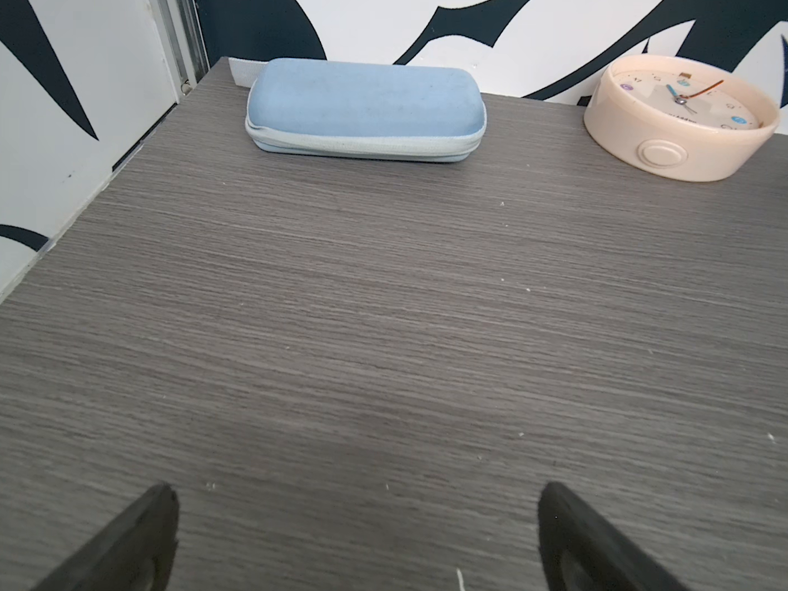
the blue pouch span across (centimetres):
7
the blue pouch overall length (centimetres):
18
